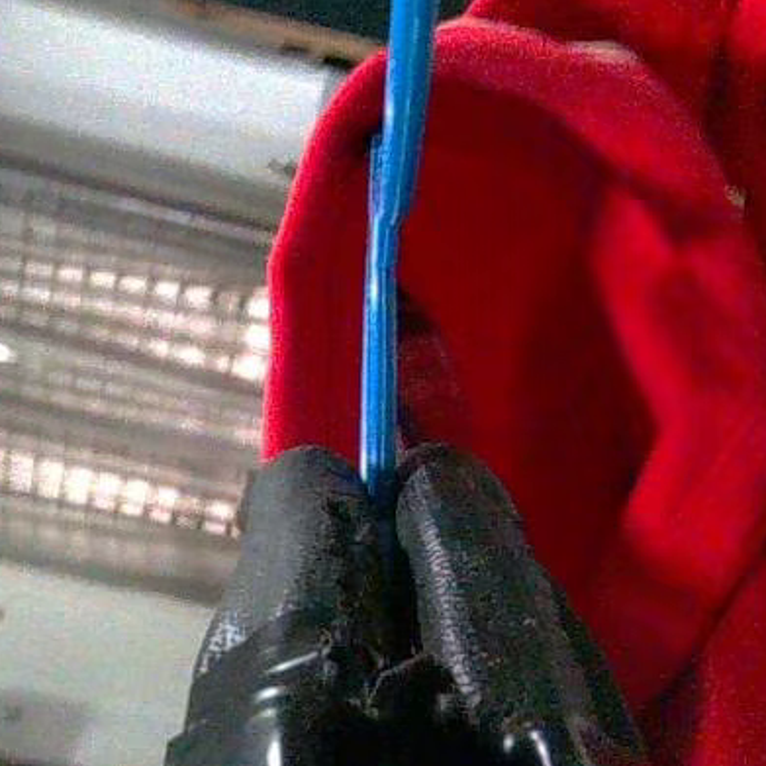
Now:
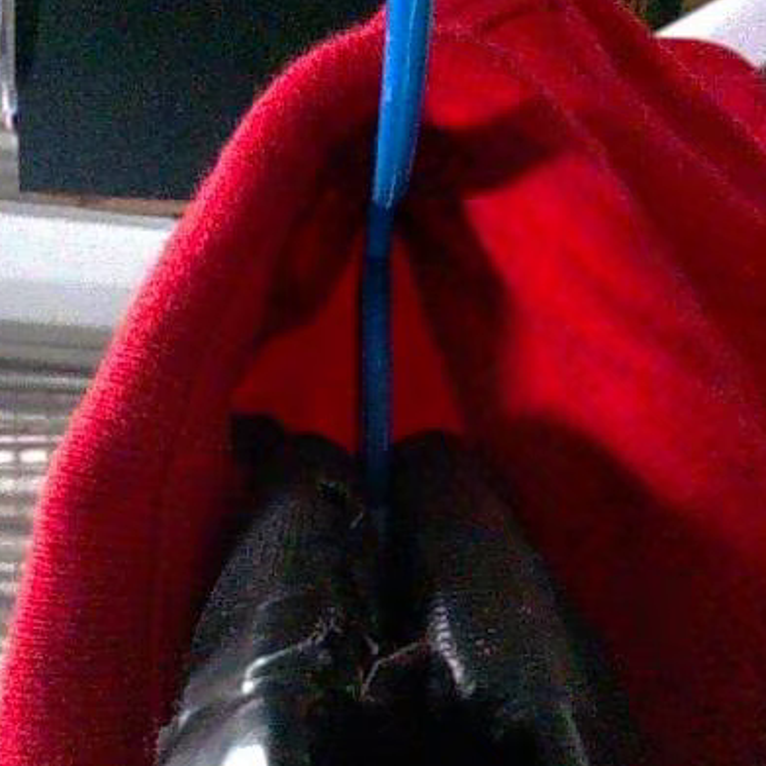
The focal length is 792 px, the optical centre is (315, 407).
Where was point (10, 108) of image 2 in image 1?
out of view
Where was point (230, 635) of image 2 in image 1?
on the gripper
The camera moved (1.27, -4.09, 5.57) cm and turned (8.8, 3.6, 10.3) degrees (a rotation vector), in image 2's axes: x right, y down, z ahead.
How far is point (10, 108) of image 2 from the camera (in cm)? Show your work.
Same point in image 1: out of view, so can't triangulate
Depth ≈ 72.8 cm
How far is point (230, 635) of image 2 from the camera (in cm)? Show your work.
Same point in image 1: it moves with the camera, so can't triangulate
Depth ≈ 6.0 cm
